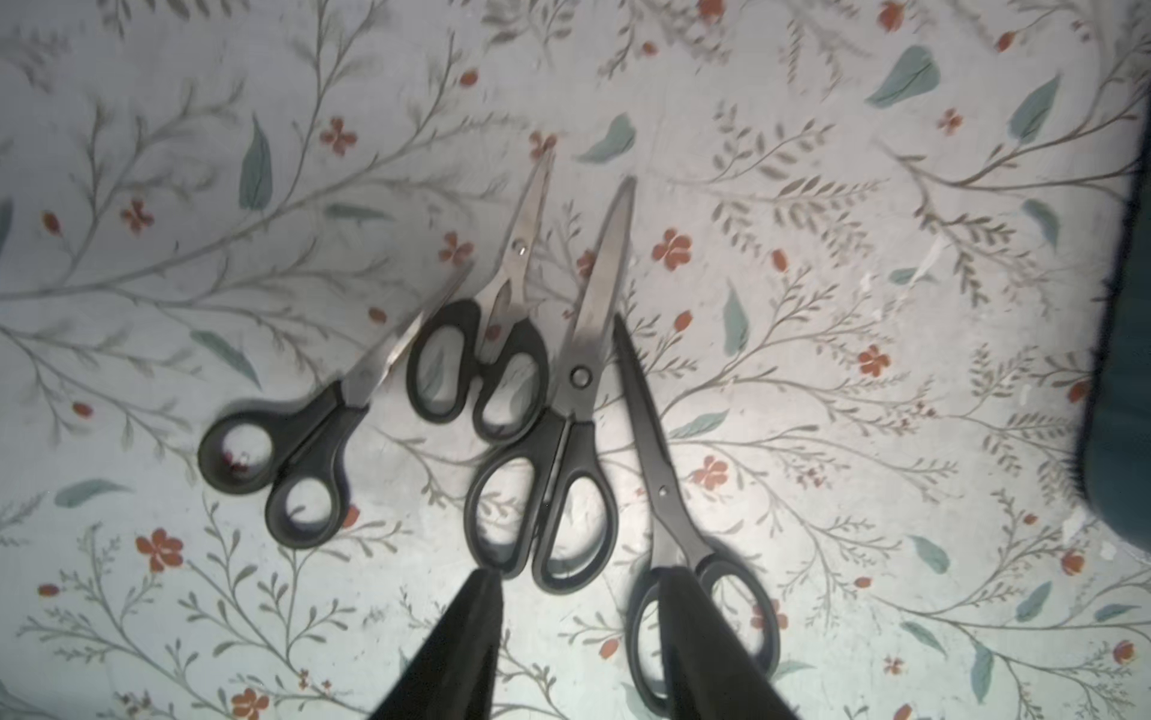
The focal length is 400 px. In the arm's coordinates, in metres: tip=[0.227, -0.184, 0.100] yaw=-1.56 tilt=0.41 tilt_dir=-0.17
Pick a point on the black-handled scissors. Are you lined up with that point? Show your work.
Black-handled scissors: at (713, 561)
Where the gripper would land: (562, 473)
Gap right in the picture ≈ 0.067 m
Gap up in the picture ≈ -0.040 m
Picture right, in the arm's axes = (cos(yaw), sin(yaw)) = (cos(-1.56), sin(-1.56)) = (0.011, -1.000)
Picture up, in the arm's axes = (-sin(yaw), cos(yaw)) = (1.000, 0.011)
Move = gap right × picture right + gap up × picture up = 0.067 × (0.011, -1.000) + (-0.040) × (1.000, 0.011) = (-0.039, -0.067) m
Goal = tip + move = (0.227, -0.184) + (-0.039, -0.067) = (0.188, -0.251) m
Distance to move = √((-0.039)² + (-0.067)²) = 0.078 m
Lined up (within 0.02 m)? 0.078 ≥ 0.02, so no
